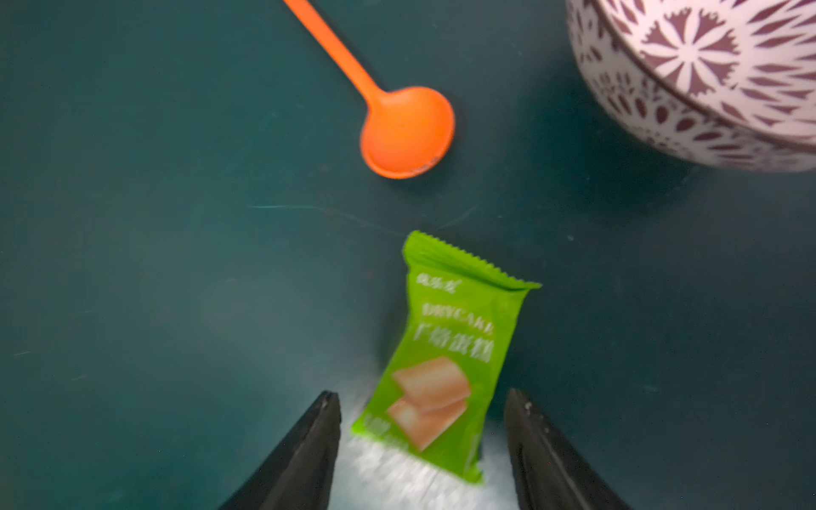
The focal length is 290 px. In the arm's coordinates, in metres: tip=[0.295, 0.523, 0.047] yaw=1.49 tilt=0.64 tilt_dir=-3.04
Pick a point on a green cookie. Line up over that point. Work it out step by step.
Green cookie: at (446, 352)
Where the gripper would land: (415, 408)
Error right in the picture ≈ 0.011 m
Error up in the picture ≈ 0.017 m
Picture right, in the arm's axes = (cos(yaw), sin(yaw)) = (cos(1.49), sin(1.49)) = (0.081, 0.997)
Picture up, in the arm's axes = (-sin(yaw), cos(yaw)) = (-0.997, 0.081)
Move = error right · picture right + error up · picture up = 0.011 · (0.081, 0.997) + 0.017 · (-0.997, 0.081) = (-0.016, 0.012) m
Target = tip + move = (0.295, 0.523) + (-0.016, 0.012) = (0.279, 0.535) m
Distance to move = √((-0.016)² + 0.012²) = 0.02000 m
Already lined up (within 0.02 m)? 0.02000 ≥ 0.02, so no
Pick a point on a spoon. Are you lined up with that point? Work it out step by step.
Spoon: at (406, 132)
Where the gripper would land: (415, 408)
Error right in the picture ≈ -0.005 m
Error up in the picture ≈ 0.104 m
Picture right, in the arm's axes = (cos(yaw), sin(yaw)) = (cos(1.49), sin(1.49)) = (0.081, 0.997)
Picture up, in the arm's axes = (-sin(yaw), cos(yaw)) = (-0.997, 0.081)
Move = error right · picture right + error up · picture up = -0.005 · (0.081, 0.997) + 0.104 · (-0.997, 0.081) = (-0.104, 0.003) m
Target = tip + move = (0.295, 0.523) + (-0.104, 0.003) = (0.191, 0.526) m
Distance to move = √((-0.104)² + 0.003²) = 0.104 m
Lined up (within 0.02 m)? 0.104 ≥ 0.02, so no
